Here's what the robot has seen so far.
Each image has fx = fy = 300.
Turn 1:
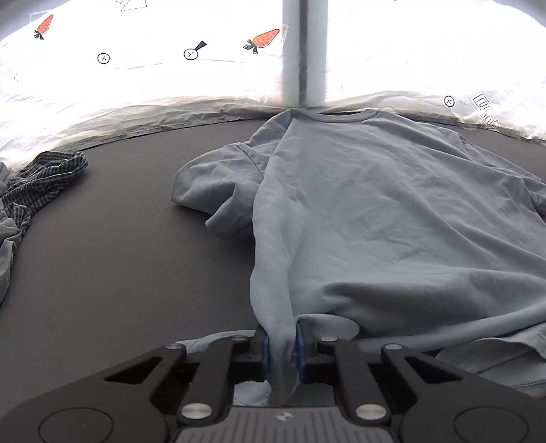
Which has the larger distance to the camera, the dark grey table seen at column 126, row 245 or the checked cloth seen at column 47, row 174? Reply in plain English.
In this photo, of the dark grey table seen at column 126, row 245 and the checked cloth seen at column 47, row 174, the more distant one is the checked cloth.
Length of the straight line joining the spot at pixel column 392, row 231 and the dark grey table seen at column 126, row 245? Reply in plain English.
The direct distance between the spot at pixel column 392, row 231 and the dark grey table seen at column 126, row 245 works out to 32.7 centimeters.
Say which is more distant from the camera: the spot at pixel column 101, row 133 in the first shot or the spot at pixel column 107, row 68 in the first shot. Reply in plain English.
Comparing the spot at pixel column 101, row 133 in the first shot with the spot at pixel column 107, row 68 in the first shot, the object at greater depth is the spot at pixel column 101, row 133 in the first shot.
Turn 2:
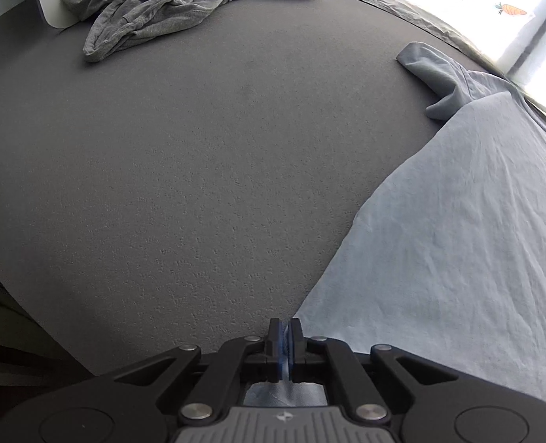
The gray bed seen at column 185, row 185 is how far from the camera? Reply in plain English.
The estimated depth of the gray bed seen at column 185, row 185 from the camera is 20.9 centimeters.
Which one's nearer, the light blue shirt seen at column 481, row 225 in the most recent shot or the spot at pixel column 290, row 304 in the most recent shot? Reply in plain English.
Of the light blue shirt seen at column 481, row 225 in the most recent shot and the spot at pixel column 290, row 304 in the most recent shot, the shallower in depth is the spot at pixel column 290, row 304 in the most recent shot.
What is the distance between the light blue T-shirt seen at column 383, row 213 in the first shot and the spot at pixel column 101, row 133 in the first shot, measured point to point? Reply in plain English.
The distance of the light blue T-shirt seen at column 383, row 213 in the first shot from the spot at pixel column 101, row 133 in the first shot is about 61.4 centimeters.
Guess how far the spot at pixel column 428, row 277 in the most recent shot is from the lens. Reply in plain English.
The spot at pixel column 428, row 277 in the most recent shot lies at roughly 19.2 centimeters from the camera.
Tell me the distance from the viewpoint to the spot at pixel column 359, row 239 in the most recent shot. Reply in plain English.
The z-distance from the camera to the spot at pixel column 359, row 239 in the most recent shot is 19.5 centimeters.
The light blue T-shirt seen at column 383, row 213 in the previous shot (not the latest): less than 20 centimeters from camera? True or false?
false
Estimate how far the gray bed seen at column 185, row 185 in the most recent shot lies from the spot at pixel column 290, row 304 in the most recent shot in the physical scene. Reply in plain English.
Straight-line distance, the spot at pixel column 290, row 304 in the most recent shot to the gray bed seen at column 185, row 185 in the most recent shot: 11.3 centimeters.
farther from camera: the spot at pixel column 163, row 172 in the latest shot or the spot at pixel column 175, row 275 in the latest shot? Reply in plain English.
Ranking the spot at pixel column 163, row 172 in the latest shot and the spot at pixel column 175, row 275 in the latest shot by depth, the farther comes out as the spot at pixel column 163, row 172 in the latest shot.
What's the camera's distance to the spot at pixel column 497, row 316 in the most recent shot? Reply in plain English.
The z-distance from the camera to the spot at pixel column 497, row 316 in the most recent shot is 18.1 centimeters.
